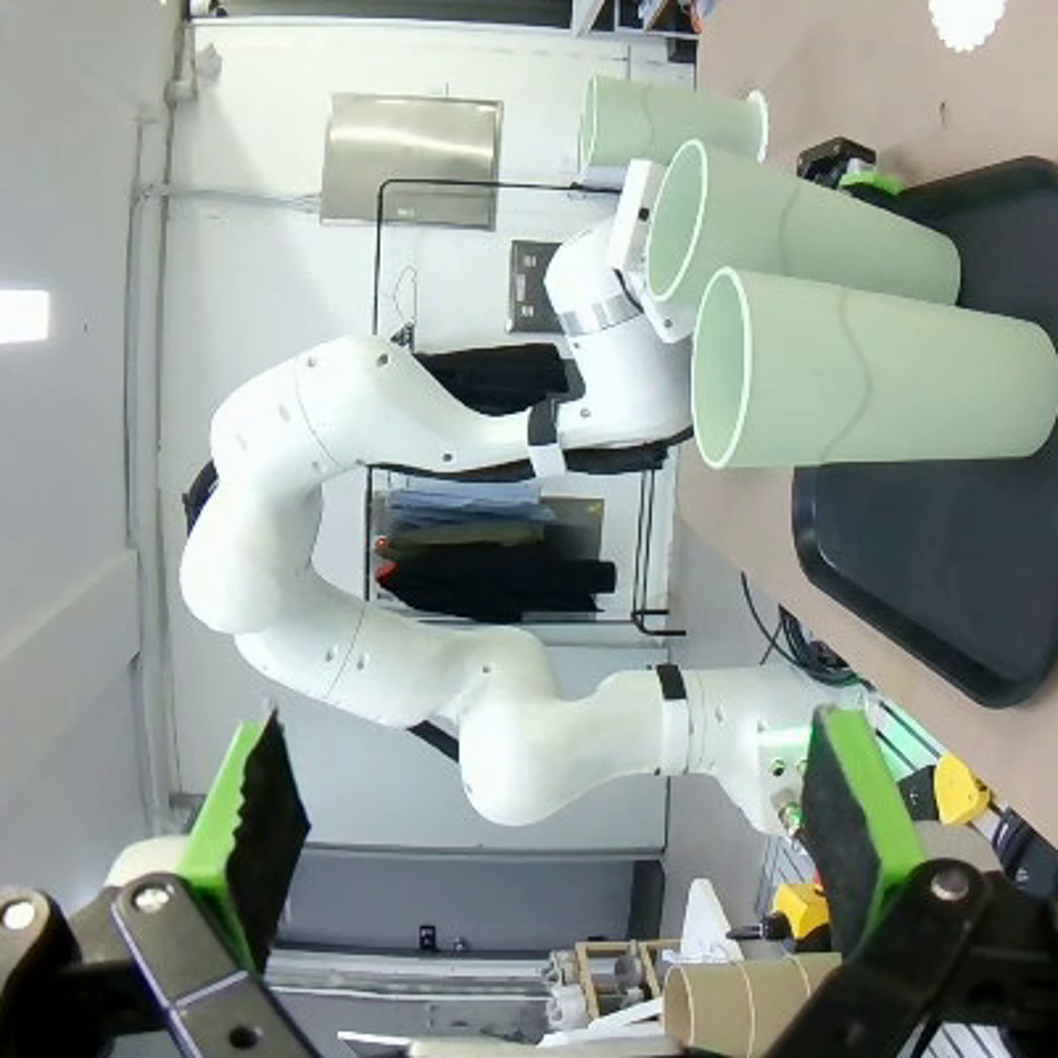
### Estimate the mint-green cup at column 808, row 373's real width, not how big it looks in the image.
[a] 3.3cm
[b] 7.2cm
b

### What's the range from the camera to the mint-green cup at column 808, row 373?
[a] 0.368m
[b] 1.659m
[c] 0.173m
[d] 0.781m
a

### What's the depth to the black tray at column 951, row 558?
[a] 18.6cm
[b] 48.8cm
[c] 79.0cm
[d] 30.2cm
b

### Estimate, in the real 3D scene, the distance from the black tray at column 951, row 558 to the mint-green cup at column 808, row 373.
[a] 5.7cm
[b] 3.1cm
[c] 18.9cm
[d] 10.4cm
c

